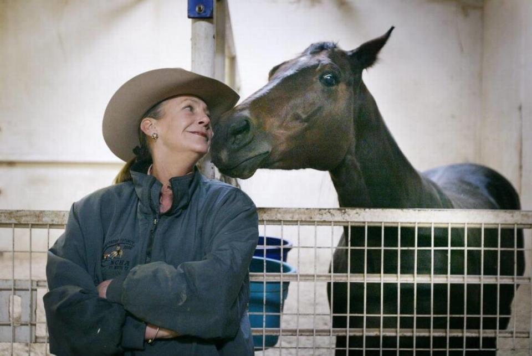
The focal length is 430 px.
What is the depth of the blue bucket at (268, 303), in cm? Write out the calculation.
Endpoints: (279, 260), (256, 349)
Actual span ≈ 39.1 cm
Span in pixels = √((279 − 256)² + (349 − 260)²) = 92 px
Distance from the camera = focal length × actual span / span in pixels = 430 × 39.1 / 92 = 182.8 cm
